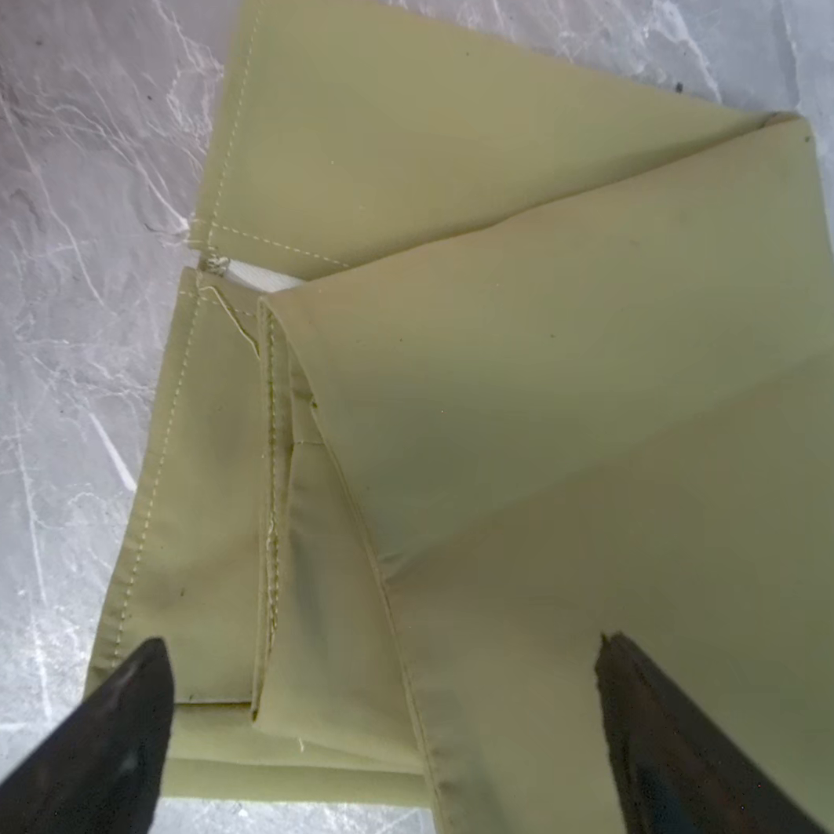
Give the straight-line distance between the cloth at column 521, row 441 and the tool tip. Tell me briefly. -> 8.2cm.
